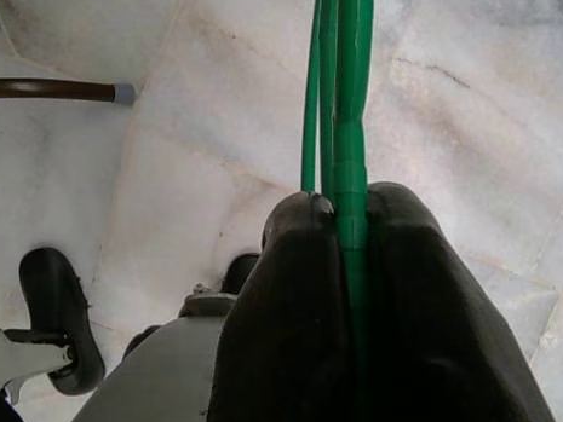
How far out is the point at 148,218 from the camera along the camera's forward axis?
0.60 meters

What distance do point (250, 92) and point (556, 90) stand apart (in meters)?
0.37

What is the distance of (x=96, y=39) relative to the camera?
0.59 m

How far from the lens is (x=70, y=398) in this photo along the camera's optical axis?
613mm

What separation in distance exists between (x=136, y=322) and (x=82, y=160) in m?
0.21

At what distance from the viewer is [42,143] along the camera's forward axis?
599mm

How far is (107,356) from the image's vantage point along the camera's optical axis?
0.61m

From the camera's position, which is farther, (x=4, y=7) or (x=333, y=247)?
(x=4, y=7)

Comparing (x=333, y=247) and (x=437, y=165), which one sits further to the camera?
(x=437, y=165)

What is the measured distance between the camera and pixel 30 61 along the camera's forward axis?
59.4cm

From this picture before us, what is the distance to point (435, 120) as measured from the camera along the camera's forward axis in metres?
0.60

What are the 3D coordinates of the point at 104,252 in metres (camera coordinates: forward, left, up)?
(0.605, 0.222, -0.052)

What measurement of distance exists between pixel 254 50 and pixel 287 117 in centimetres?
9.0

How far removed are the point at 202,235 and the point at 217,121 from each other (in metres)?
0.14

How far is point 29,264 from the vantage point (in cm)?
58.7

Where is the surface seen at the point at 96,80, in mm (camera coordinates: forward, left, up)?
(595, 227, 160)
